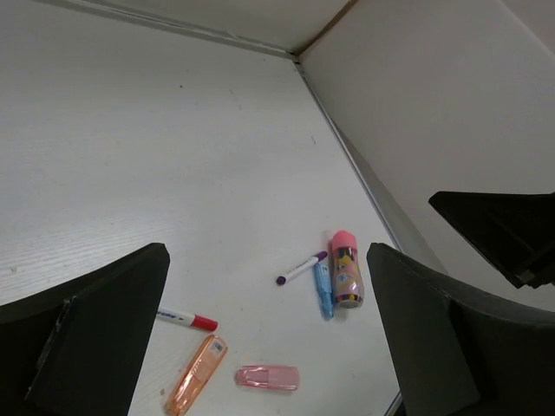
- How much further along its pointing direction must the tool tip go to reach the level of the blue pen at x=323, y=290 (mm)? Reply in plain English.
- Counting only the direction the gripper points, the blue pen at x=323, y=290 is ahead of the jaw tips by 153 mm.
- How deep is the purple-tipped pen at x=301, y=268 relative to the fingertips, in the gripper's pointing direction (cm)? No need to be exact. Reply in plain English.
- In the pointing direction, the distance still to close between the jaws and the purple-tipped pen at x=301, y=268 is 18 cm.
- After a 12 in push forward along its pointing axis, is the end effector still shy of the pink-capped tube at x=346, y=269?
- nope
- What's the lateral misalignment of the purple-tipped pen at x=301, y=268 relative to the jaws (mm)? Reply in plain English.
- The lateral move that lines the hand up with the purple-tipped pen at x=301, y=268 is 39 mm right.
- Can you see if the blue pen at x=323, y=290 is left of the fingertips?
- nope
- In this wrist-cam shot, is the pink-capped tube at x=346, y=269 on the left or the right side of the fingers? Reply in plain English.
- In the photo, the pink-capped tube at x=346, y=269 is found to the right of the gripper.
